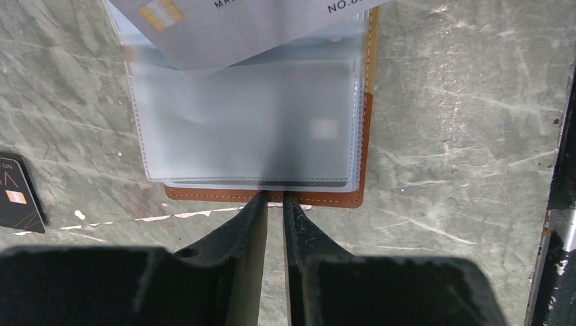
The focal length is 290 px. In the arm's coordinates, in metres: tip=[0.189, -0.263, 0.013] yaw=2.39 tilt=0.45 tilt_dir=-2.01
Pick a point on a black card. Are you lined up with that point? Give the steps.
Black card: pixel (20, 216)
Spot straight below the gripper: (277, 193)
Error right in the image ≈ -0.164 m
Error up in the image ≈ -0.031 m
Image right, in the arm's axes = (cos(yaw), sin(yaw)) = (cos(2.39), sin(2.39)) = (-0.731, 0.683)
Image up, in the arm's axes = (-sin(yaw), cos(yaw)) = (-0.683, -0.731)
Move = error right * image right + error up * image up = -0.164 * (-0.731, 0.683) + (-0.031) * (-0.683, -0.731) = (0.141, -0.089) m
Target = tip + move = (0.189, -0.263) + (0.141, -0.089) = (0.330, -0.352) m
Length of the move = sqrt(0.141^2 + (-0.089)^2) = 0.167 m
Lined up (within 0.02 m)? 0.167 >= 0.02, so no
